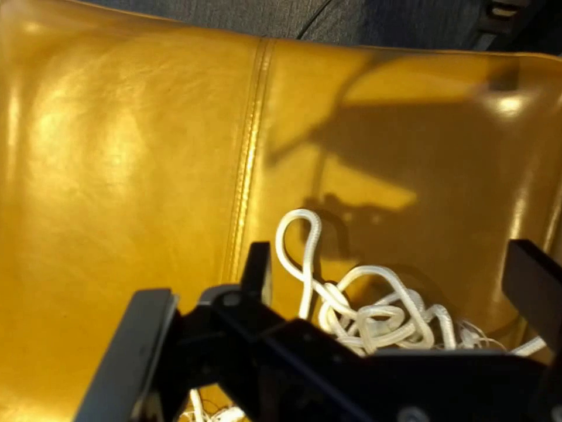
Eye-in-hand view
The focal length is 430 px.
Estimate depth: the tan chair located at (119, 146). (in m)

0.356 metres.

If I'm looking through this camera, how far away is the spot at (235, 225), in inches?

13.3 inches.

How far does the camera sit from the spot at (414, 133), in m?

0.296 metres.

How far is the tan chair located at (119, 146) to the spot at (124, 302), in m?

0.127 metres.

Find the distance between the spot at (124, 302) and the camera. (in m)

0.366 metres.

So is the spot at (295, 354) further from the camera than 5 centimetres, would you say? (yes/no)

Yes.

